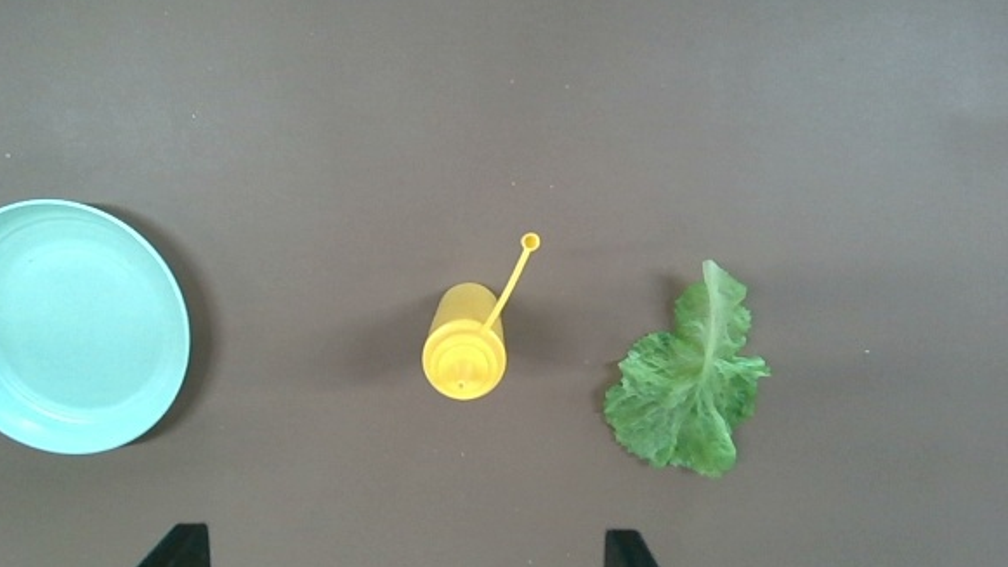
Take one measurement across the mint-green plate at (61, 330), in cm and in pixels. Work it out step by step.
Actual size ≈ 19.6 cm
Edge pixels: (61, 202), (61, 451)
Apparent size = 451 - 202 = 249 px
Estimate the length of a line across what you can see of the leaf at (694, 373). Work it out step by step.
Actual size ≈ 15.7 cm
Edge pixels: (654, 465), (735, 281)
Apparent size = √((735 - 654)² + (465 - 281)²) = 201 px
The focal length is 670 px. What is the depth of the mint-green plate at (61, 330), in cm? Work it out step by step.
Depth = focal length × actual size / apparent size = 670 × 19.6 / 249 = 52.7 cm
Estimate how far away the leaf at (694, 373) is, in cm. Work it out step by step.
Depth = focal length × actual size / apparent size = 670 × 15.7 / 201 = 52.3 cm
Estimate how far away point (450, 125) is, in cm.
49.5
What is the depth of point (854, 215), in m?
0.50
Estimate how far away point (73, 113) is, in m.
0.50
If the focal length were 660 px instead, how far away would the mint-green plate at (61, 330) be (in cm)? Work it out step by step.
Depth = focal length × actual size / apparent size = 660 × 19.6 / 249 = 52.0 cm
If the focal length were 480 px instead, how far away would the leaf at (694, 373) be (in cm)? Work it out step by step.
Depth = focal length × actual size / apparent size = 480 × 15.7 / 201 = 37.5 cm
